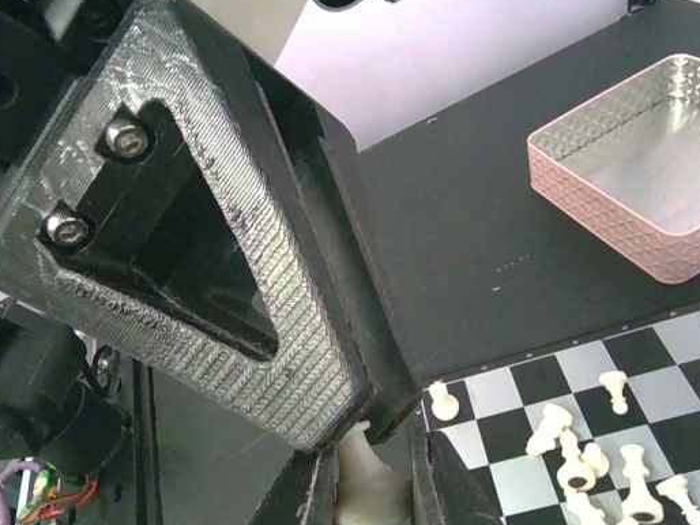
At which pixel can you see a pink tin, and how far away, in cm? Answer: (667, 173), 44.7 cm
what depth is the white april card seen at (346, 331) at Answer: No white april card in view, so I can't say.
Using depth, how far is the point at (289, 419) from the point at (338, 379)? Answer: About 1.1 cm.
